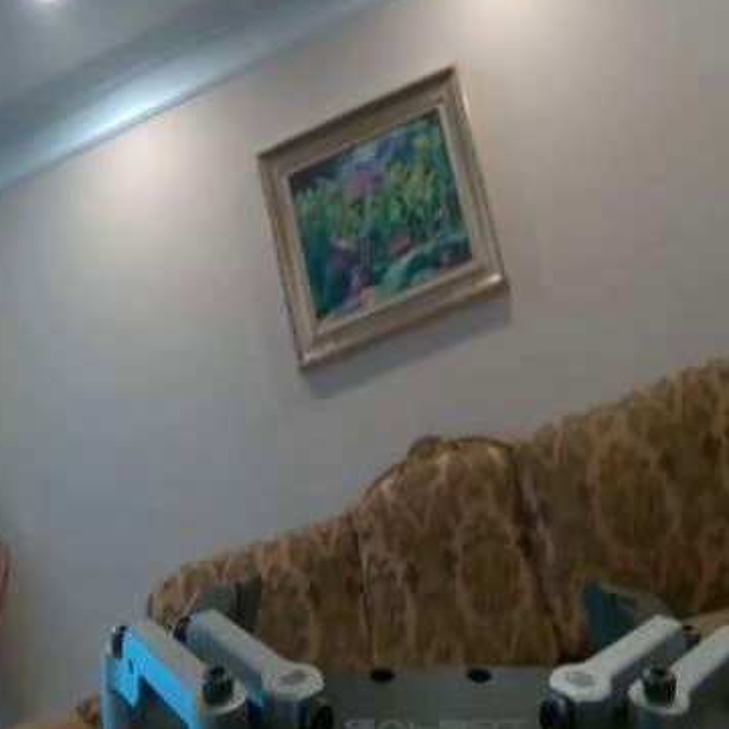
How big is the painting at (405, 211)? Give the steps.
Real size ≈ 77.0 cm
Edges: (277, 242), (484, 193)
Size in pixels = √((484 - 277)² + (242 - 193)²) = 213 px
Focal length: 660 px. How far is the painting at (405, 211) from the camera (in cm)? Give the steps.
Distance from the camera = focal length × real size / size in pixels = 660 × 77.0 / 213 = 238.6 cm
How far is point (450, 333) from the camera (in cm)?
235.7
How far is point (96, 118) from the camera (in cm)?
262.7
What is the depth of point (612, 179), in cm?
230.8
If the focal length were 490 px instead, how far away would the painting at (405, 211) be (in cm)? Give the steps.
Distance from the camera = focal length × real size / size in pixels = 490 × 77.0 / 213 = 177.1 cm
